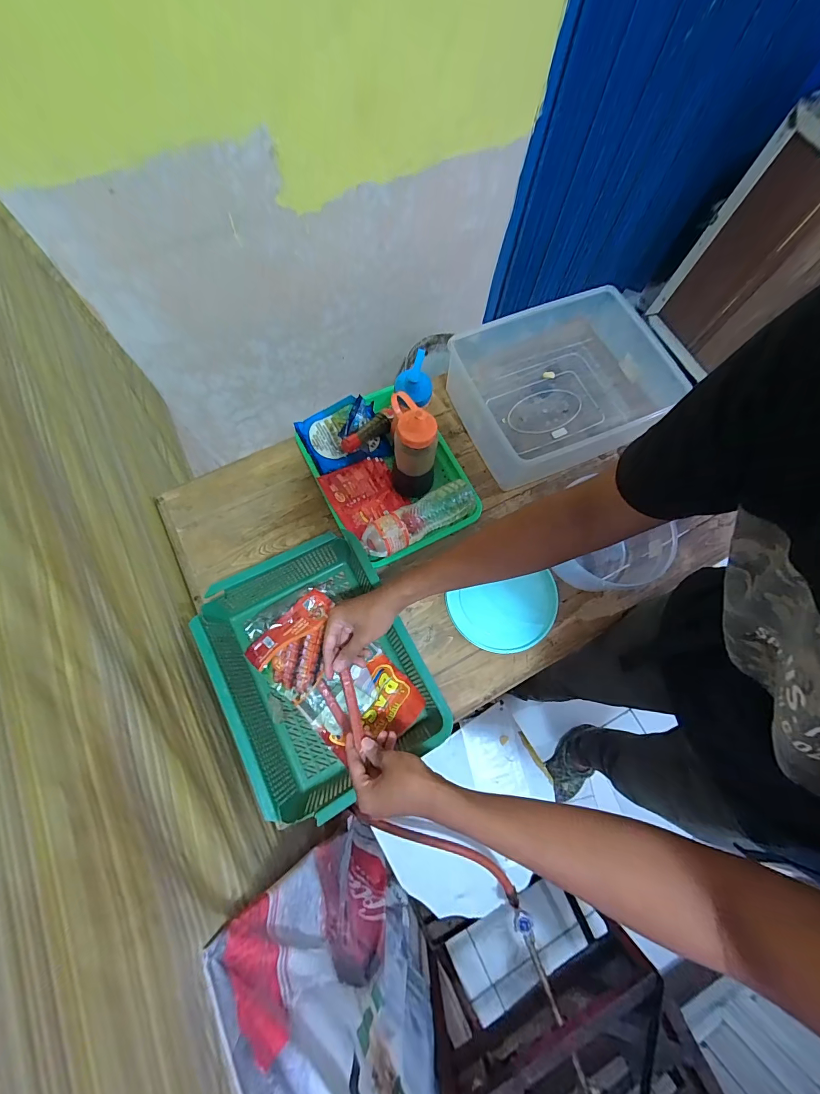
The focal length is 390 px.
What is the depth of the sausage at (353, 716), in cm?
51.6
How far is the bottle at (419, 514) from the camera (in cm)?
66.6
